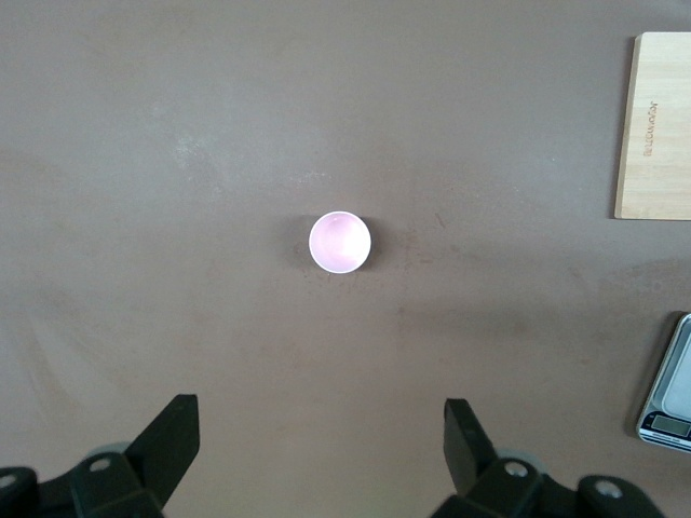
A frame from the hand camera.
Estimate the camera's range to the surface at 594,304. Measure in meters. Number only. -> 0.61
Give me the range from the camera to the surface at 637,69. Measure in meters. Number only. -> 0.55
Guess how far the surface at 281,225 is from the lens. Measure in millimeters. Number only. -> 600
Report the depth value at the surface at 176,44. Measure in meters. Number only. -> 0.57
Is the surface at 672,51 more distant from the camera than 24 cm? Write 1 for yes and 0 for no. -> 1
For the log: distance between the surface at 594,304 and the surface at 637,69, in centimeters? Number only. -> 32
